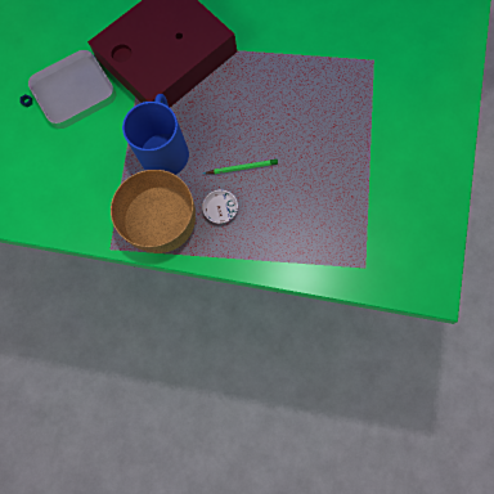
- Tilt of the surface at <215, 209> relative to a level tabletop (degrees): 1°
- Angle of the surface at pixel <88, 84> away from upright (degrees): 90°
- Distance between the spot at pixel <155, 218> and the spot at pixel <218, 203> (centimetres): 11.3 centimeters
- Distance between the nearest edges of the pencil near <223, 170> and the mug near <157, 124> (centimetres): 3.6 centimeters
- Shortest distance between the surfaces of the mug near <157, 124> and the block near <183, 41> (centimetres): 1.2 centimeters
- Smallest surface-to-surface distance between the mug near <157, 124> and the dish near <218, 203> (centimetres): 7.3 centimeters
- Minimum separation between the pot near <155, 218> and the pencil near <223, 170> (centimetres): 4.7 centimeters
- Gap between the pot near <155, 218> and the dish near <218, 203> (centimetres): 1.2 centimeters
